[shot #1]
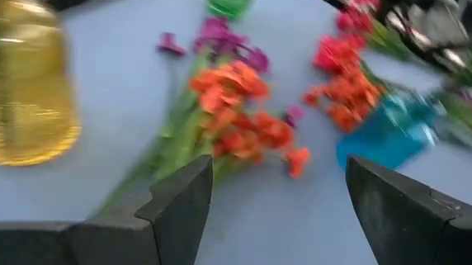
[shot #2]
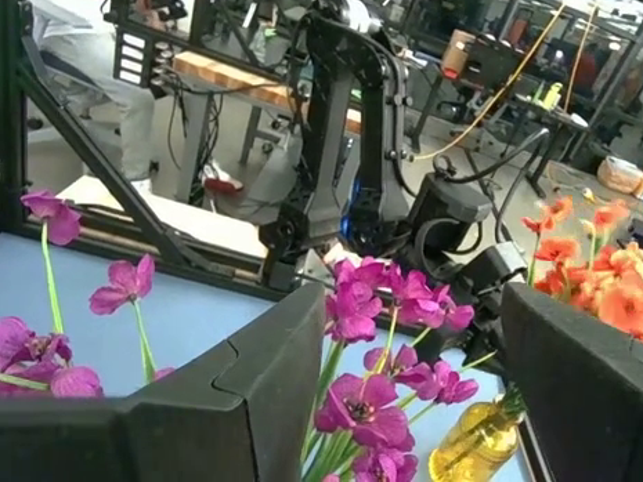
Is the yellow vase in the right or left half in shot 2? right
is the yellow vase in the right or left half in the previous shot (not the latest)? left
